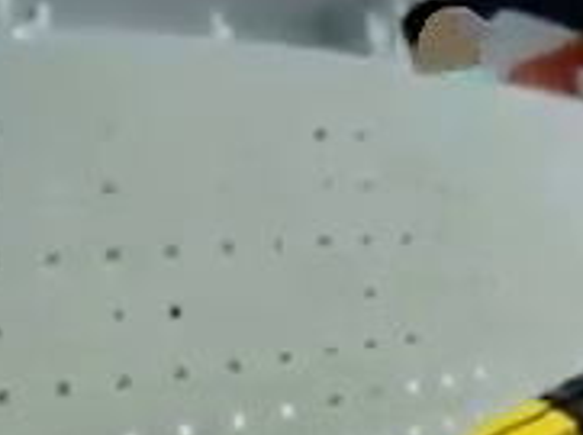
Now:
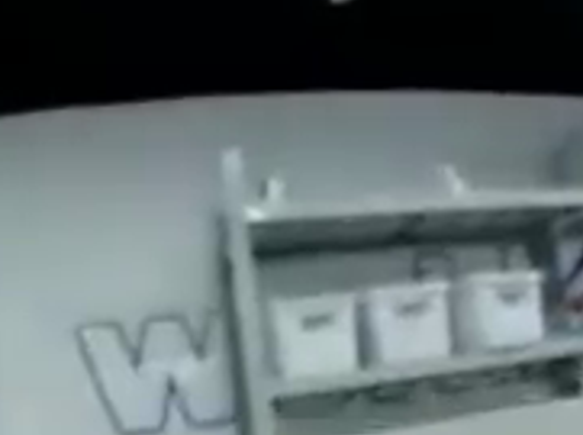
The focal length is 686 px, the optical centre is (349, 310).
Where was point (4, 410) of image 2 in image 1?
out of view
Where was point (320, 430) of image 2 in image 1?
hidden
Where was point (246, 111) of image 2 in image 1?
out of view
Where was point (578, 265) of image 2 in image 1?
hidden
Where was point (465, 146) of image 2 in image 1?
out of view
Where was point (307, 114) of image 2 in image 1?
out of view
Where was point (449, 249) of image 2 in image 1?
hidden
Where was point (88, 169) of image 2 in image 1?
out of view
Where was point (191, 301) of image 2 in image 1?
out of view
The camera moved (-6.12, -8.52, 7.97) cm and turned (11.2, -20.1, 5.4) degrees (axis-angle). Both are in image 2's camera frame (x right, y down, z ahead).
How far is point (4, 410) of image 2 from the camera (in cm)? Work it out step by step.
Same point in image 1: out of view, so can't triangulate
Depth ≈ 244.3 cm
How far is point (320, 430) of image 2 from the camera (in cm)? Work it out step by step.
Same point in image 1: hidden, so can't triangulate
Depth ≈ 244.0 cm
